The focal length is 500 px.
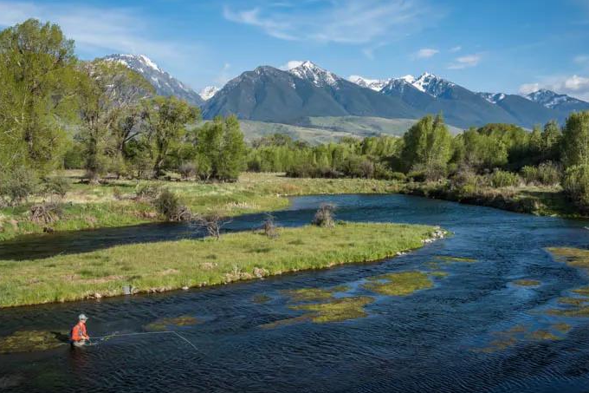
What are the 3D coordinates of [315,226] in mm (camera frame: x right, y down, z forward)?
(2436, 3581, 59436)

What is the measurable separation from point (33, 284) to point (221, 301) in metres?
12.8

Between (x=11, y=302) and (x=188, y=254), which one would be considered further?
(x=188, y=254)

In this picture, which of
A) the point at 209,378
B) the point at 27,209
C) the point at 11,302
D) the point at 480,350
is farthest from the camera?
the point at 27,209

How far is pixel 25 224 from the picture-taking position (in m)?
56.5

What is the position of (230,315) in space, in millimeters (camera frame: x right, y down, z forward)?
(-3840, 7070, 29706)

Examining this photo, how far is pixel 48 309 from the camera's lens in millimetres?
29803

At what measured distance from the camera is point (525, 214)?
8178cm

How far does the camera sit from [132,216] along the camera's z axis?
67.5 metres

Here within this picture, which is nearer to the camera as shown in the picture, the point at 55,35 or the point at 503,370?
the point at 503,370

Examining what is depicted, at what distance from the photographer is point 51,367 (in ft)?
71.7

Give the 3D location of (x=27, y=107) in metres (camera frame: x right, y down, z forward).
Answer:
(-37.61, -12.52, 66.94)

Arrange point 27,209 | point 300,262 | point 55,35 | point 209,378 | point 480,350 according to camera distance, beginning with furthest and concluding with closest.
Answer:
point 55,35
point 27,209
point 300,262
point 480,350
point 209,378

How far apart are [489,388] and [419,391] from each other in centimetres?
298

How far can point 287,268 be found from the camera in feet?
135

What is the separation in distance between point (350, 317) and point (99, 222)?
144 ft

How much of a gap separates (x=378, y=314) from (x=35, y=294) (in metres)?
21.7

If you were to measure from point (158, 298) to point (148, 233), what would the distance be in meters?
25.9

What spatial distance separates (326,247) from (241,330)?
2083 centimetres

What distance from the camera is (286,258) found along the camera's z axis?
139ft

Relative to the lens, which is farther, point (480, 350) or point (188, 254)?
point (188, 254)

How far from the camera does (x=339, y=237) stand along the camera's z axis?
5291 cm

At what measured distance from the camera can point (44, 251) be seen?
4580 centimetres
